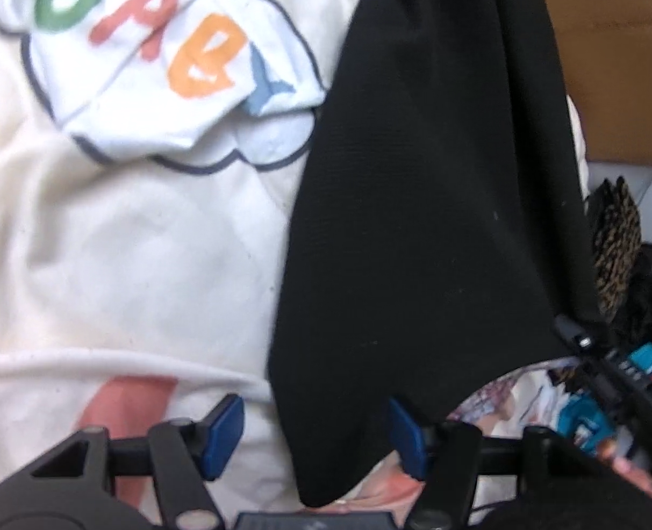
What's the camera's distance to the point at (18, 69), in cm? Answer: 9.8 centimetres
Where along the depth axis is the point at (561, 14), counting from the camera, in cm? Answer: 42.1 centimetres
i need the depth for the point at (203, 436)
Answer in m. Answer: 0.093 metres
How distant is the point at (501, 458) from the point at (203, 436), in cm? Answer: 7.7 centimetres
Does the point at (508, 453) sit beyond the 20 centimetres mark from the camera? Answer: no
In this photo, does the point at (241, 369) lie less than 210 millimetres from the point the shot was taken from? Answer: yes
